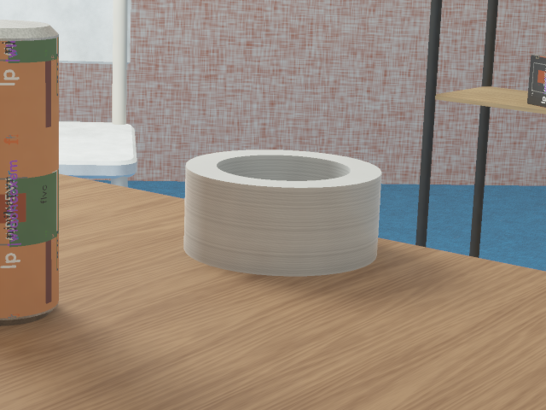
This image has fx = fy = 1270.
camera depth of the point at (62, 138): 232 centimeters
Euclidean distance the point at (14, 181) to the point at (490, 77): 161 centimeters
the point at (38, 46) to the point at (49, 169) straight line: 6 centimeters
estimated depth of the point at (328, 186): 67 centimeters
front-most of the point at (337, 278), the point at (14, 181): the point at (14, 181)
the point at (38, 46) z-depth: 55 centimeters
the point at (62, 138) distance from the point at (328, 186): 171 centimeters
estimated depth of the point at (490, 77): 209 centimeters
